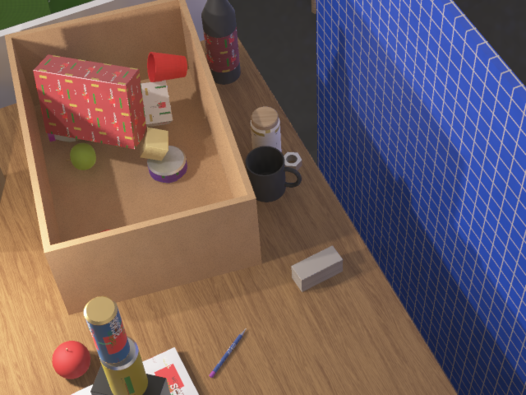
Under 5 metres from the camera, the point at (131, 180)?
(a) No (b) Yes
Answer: b
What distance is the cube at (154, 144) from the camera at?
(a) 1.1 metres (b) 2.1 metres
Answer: b
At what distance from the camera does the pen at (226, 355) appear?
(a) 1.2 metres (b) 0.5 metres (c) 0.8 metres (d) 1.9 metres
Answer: d
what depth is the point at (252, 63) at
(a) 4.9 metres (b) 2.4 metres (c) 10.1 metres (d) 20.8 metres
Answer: b
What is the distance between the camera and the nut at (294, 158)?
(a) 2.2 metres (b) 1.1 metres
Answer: a
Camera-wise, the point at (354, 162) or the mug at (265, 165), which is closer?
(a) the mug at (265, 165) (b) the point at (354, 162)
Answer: a
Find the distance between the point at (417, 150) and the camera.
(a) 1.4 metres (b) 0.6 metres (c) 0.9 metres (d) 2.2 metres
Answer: d
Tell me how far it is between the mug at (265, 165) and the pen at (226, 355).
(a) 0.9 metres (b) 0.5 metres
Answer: b
